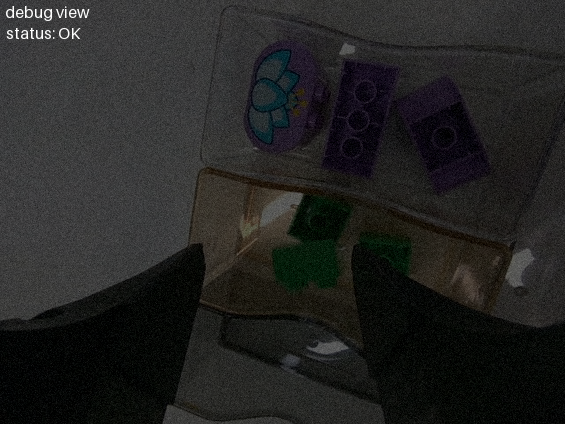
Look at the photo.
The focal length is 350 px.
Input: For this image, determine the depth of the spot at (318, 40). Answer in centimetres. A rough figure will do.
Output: About 21 centimetres
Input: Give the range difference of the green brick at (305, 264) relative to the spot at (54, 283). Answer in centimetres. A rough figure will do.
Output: About -10 centimetres
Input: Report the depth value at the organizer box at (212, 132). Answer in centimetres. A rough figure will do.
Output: About 25 centimetres
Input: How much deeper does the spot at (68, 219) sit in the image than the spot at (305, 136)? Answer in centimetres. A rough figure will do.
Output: About 9 centimetres
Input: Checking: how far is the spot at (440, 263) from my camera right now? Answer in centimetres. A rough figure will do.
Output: About 23 centimetres
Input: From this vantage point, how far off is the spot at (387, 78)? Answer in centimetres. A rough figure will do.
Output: About 19 centimetres
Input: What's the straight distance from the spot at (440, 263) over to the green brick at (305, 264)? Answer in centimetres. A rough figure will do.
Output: About 9 centimetres
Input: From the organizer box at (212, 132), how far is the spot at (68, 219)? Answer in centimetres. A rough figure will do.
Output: About 16 centimetres
